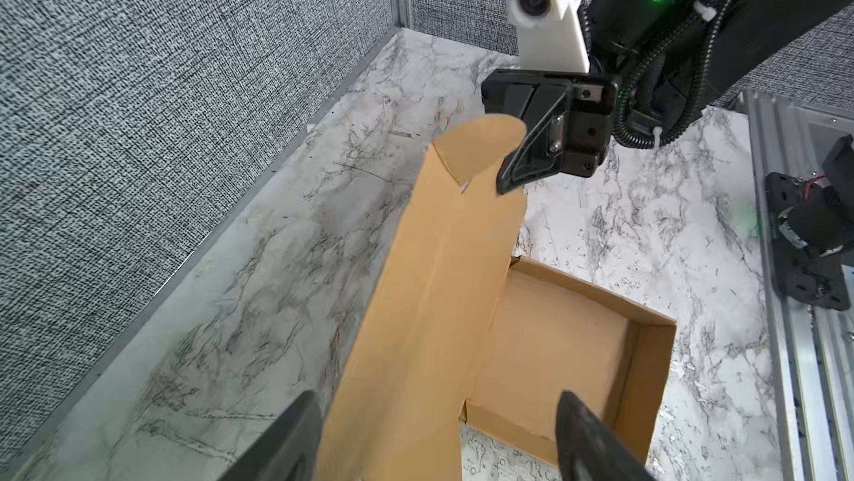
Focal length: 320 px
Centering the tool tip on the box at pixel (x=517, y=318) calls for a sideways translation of 98 mm right.
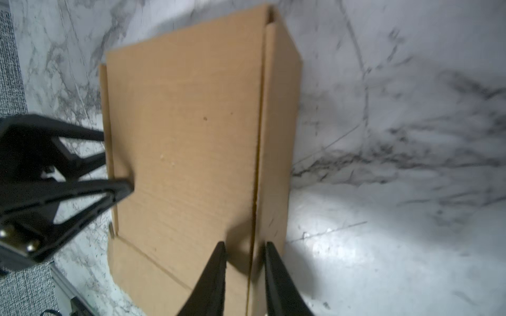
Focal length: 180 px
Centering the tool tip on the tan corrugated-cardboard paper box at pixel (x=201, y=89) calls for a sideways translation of 25 mm left.
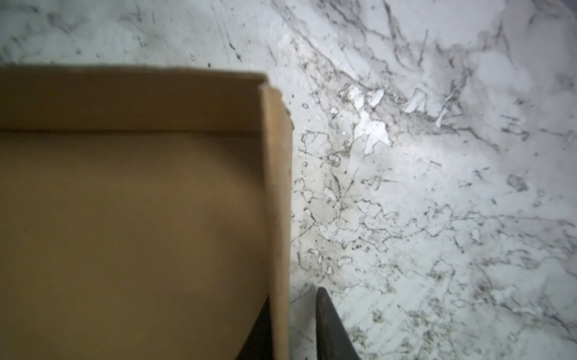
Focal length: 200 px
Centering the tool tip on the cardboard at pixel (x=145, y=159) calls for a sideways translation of 66 mm left.
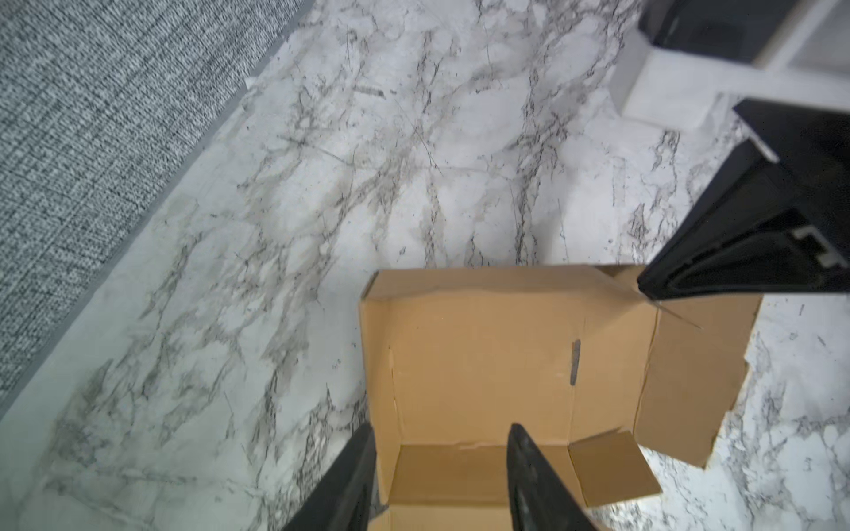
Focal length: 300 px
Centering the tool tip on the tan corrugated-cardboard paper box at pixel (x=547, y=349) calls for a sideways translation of 88 mm right.
